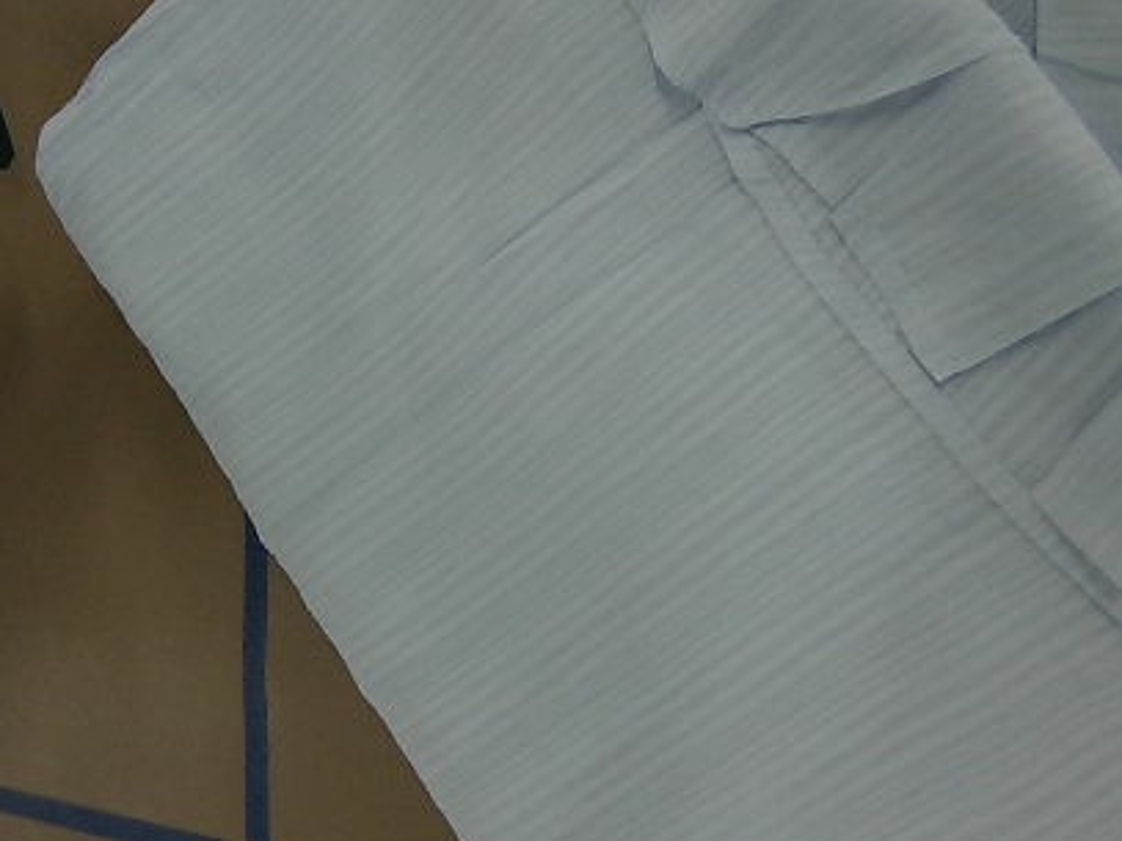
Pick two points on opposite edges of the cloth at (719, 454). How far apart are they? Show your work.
Real span: about 27.2 cm
Edge pixels: (399, 737), (1086, 132)
Apparent span = sqrt((1086 - 399)^2 + (737 - 132)^2) = 915 px
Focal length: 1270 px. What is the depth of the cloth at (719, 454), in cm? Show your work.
Distance = focal length * real span / apparent span = 1270 * 27.2 / 915 = 37.8 cm
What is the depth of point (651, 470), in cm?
37.8
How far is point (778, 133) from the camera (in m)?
0.363
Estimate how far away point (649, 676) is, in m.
0.379
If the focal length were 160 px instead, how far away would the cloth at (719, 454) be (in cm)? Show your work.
Distance = focal length * real span / apparent span = 160 * 27.2 / 915 = 4.8 cm
